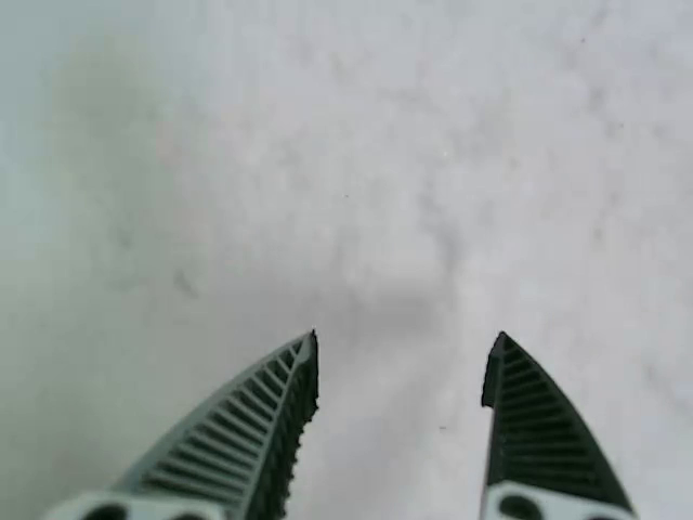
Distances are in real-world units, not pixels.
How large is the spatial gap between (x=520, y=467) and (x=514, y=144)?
0.263 feet

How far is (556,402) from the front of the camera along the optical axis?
0.098m

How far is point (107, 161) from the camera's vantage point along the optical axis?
0.149m

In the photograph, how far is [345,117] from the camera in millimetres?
135

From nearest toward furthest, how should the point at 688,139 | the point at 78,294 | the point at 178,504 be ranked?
1. the point at 178,504
2. the point at 688,139
3. the point at 78,294

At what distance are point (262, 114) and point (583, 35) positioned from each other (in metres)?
0.086

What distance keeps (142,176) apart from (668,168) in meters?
0.143

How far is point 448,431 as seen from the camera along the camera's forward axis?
13.8 centimetres

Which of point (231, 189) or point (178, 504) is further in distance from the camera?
point (231, 189)

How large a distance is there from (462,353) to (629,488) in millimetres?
57

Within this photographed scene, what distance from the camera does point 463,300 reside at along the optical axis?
13.4 centimetres

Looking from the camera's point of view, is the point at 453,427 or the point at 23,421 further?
the point at 23,421

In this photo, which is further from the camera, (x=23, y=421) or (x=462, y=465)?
(x=23, y=421)

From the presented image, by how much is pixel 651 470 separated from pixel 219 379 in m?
0.122

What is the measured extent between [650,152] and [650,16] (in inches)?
1.32

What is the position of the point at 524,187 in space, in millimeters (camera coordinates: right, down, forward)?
(50, -17, 130)

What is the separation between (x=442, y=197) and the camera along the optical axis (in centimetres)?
13.3

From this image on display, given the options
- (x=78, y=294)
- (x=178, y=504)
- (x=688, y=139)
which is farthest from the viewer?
(x=78, y=294)

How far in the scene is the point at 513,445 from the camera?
0.295 feet

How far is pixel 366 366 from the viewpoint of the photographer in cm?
14.0

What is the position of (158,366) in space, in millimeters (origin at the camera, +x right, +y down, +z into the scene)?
(-54, 34, 151)

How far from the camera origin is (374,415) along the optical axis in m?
0.141

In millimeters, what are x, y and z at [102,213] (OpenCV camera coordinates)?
(-71, -12, 151)
